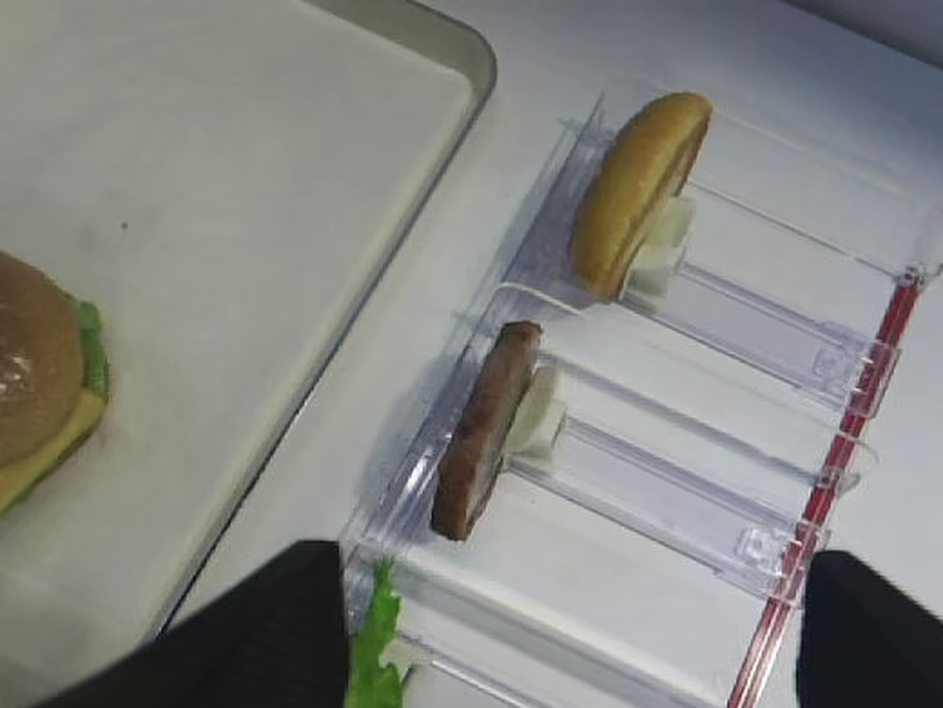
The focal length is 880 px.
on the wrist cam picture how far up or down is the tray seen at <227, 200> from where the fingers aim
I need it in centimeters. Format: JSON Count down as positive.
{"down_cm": -0.3}
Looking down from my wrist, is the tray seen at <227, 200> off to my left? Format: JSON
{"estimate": true}
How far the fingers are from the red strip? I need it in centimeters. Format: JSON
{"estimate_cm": 33.2}
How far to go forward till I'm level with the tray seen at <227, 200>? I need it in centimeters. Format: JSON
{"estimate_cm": 33.0}
